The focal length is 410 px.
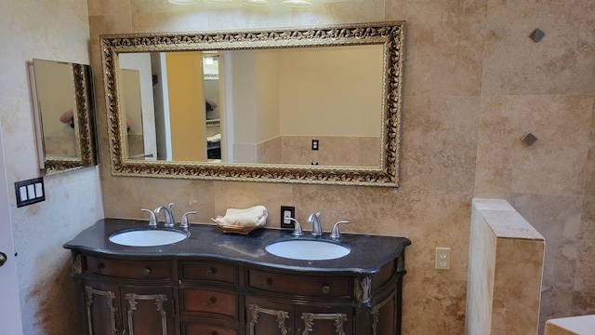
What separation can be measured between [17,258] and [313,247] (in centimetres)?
149

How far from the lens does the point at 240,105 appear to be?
235cm

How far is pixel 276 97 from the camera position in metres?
2.29

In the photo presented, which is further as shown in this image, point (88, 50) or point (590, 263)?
point (88, 50)

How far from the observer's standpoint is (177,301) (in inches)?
80.4

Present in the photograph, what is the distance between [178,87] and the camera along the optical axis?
7.94 feet

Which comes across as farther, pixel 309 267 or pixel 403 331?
pixel 403 331

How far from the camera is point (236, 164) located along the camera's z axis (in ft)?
7.79

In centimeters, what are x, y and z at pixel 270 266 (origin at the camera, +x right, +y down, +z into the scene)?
(-12, 45, 185)

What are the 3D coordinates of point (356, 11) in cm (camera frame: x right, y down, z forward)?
(30, -80, 211)

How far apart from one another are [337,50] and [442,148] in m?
0.75

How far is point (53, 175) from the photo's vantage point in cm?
222

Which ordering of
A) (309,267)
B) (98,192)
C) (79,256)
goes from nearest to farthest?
(309,267) → (79,256) → (98,192)

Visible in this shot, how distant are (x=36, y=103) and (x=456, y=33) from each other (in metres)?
2.15

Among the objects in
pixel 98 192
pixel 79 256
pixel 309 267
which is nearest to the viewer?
pixel 309 267

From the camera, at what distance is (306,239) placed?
221 centimetres

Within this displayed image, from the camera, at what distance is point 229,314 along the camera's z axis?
199 centimetres

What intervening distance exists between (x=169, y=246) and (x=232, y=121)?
2.52 feet

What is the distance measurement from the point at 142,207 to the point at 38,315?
30.4 inches

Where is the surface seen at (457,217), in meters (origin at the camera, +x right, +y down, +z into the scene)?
(0.83, 0.26, 2.13)

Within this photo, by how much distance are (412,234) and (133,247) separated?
1.46 metres

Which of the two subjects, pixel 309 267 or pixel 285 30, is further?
pixel 285 30

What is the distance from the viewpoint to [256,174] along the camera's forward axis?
2348 mm
